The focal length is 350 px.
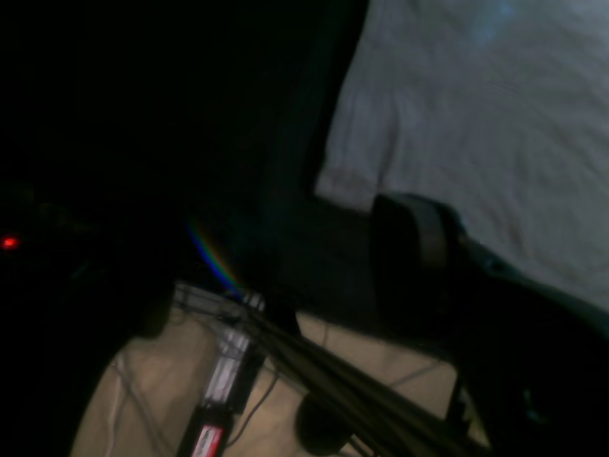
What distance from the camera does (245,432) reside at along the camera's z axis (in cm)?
87.7

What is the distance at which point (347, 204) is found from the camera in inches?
6.39

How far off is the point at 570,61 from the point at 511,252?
0.14 metres

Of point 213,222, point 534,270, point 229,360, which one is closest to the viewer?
point 213,222

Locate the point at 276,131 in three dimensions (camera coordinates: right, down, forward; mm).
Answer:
(-12, -42, 147)

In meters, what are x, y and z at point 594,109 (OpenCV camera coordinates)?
(0.213, -0.087, 0.264)

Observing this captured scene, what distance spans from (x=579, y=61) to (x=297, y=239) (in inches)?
9.93

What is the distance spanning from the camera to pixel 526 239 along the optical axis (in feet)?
0.75

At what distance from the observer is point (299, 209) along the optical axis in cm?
15.4

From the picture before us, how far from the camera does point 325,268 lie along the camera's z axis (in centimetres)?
16.3

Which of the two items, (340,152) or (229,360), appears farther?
(229,360)

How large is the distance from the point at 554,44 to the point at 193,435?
3.113 feet

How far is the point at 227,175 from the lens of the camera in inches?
5.43

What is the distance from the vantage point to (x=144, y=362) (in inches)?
31.63

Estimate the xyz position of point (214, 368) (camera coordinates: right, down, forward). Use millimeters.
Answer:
(-231, 358, 865)

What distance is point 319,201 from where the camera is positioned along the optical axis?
6.20 inches

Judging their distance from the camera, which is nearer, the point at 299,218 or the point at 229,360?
the point at 299,218

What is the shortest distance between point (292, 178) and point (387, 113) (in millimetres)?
62

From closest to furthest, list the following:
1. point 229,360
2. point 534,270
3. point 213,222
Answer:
point 213,222 < point 534,270 < point 229,360

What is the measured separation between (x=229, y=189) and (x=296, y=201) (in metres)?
0.03

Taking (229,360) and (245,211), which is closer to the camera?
(245,211)

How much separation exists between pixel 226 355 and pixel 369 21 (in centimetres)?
83.3

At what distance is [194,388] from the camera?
85.2cm
